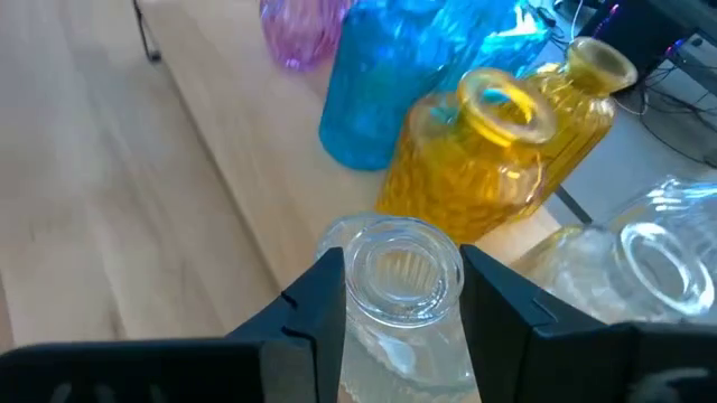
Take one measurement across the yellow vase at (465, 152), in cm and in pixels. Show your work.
Physical size ≈ 6.5 cm
Edge pixels: (402, 131), (541, 178)
Size in the image = sqrt((541 - 402)^2 + (178 - 131)^2) = 147 px
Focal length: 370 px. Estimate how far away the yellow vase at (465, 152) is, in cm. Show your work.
Depth = focal length * physical size / size in the image = 370 * 6.5 / 147 = 16.4 cm
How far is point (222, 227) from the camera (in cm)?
24.5
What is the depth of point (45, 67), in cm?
28.0
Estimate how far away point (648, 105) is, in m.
2.345
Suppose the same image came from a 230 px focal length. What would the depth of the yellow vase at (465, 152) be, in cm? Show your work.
Depth = focal length * physical size / size in the image = 230 * 6.5 / 147 = 10.2 cm
